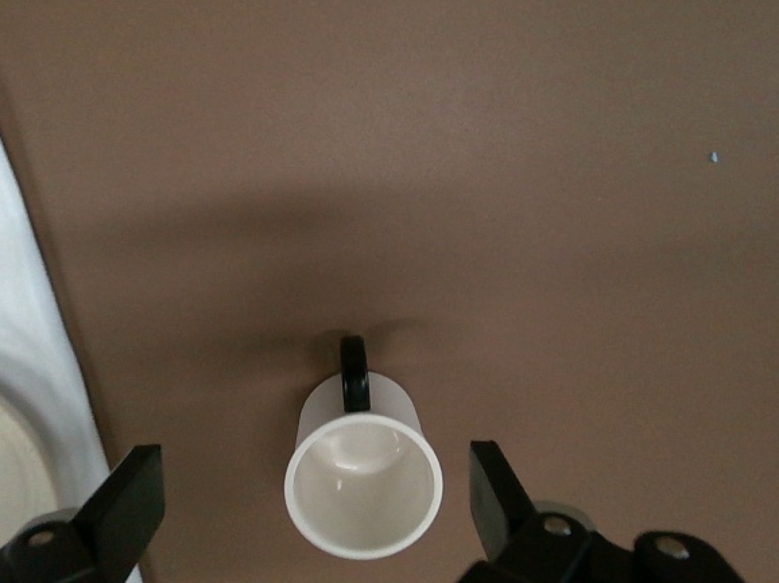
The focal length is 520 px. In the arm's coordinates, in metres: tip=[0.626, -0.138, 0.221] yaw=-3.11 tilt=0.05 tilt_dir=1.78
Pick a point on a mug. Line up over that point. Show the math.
Mug: at (367, 497)
Going straight down, the gripper lands at: (330, 295)
Offset right in the picture ≈ 0.025 m
Offset up in the picture ≈ -0.142 m
Picture right, in the arm's axes = (cos(yaw), sin(yaw)) = (cos(-3.11), sin(-3.11)) = (-1.000, -0.032)
Picture up, in the arm's axes = (-sin(yaw), cos(yaw)) = (0.032, -1.000)
Move = offset right × picture right + offset up × picture up = 0.025 × (-1.000, -0.032) + (-0.142) × (0.032, -1.000) = (-0.030, 0.141) m
New position = tip + move = (0.626, -0.138) + (-0.030, 0.141) = (0.596, 0.003) m
Distance to move = √((-0.030)² + 0.141²) = 0.144 m
Lined up already (within 0.02 m)? 0.144 ≥ 0.02, so no
